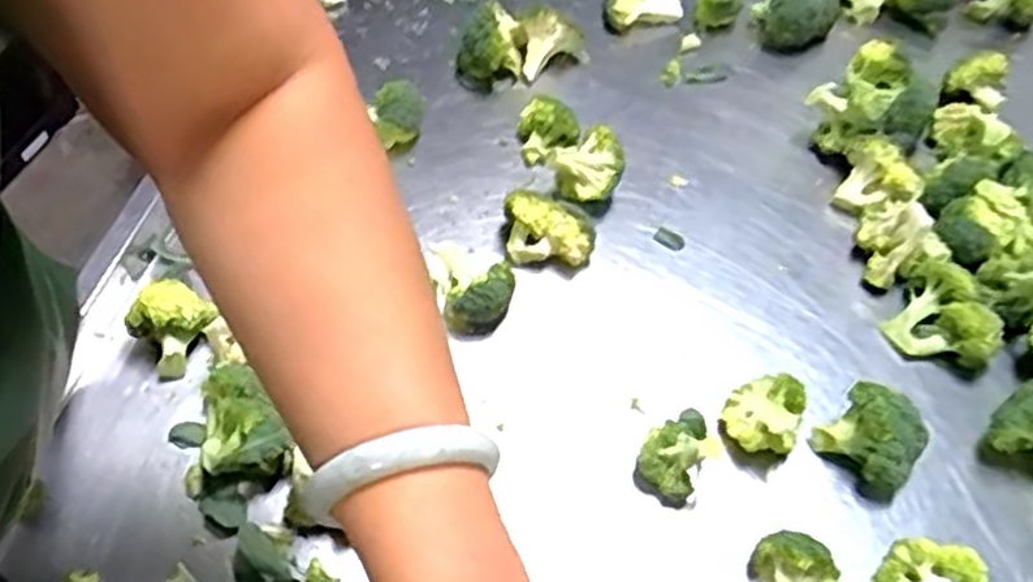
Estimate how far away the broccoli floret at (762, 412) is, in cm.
55.1
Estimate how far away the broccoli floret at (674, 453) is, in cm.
53.7
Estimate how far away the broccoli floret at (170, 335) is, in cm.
60.1
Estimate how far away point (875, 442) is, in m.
0.512
